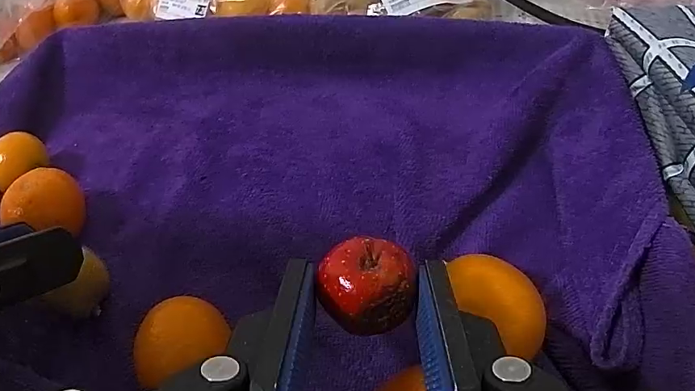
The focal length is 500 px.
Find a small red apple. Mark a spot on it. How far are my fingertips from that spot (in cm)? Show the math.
Where the fingertips would meet: pixel (369, 286), depth ≈ 12.9 cm
Small red apple: pixel (366, 278), depth ≈ 10.8 cm
Forward = object depth - fingertip depth = 10.8 - 12.9 = -2.1 cm
Right of the fingertips ≈ -0.1 cm
Down from the fingertips ≈ -0.8 cm
Straight-line distance = √(forward² + right² + down²) = √((-2.1)² + (-0.1)² + (-0.8)²) = 2.2 cm
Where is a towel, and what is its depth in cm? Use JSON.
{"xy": [223, 147], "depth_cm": 22.3}
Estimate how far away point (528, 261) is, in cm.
16.2
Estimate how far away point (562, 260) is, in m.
0.159
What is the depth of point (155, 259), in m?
0.177
